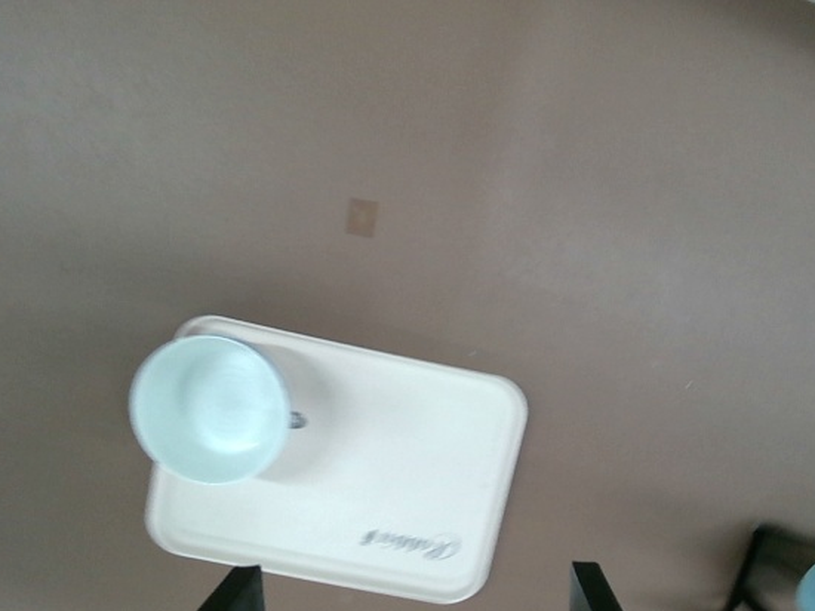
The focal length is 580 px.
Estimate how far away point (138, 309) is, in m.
0.482
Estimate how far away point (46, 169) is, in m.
0.460
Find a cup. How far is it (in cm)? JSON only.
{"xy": [208, 407], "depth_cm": 47.8}
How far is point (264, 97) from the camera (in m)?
0.460
